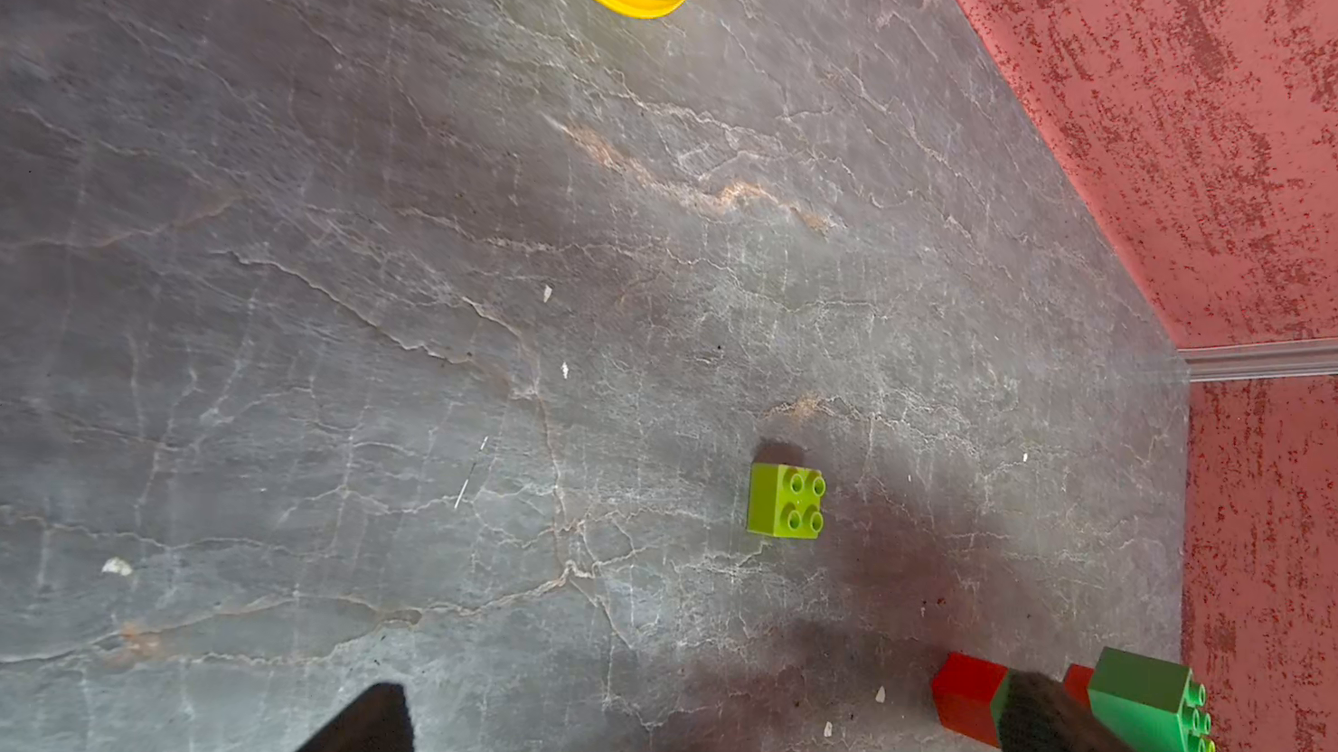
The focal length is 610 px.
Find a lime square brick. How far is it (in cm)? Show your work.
Location: (789, 490)
Opposite edges: (749, 498), (820, 504)
Apparent span = sqrt((820 - 749)**2 + (504 - 498)**2) = 71 px
Real span ~ 3.6 cm
Distance = focal length * real span / apparent span = 610 * 3.6 / 71 = 30.9 cm
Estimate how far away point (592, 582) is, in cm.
24.3
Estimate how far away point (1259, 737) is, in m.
0.69
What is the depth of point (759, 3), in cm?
33.2
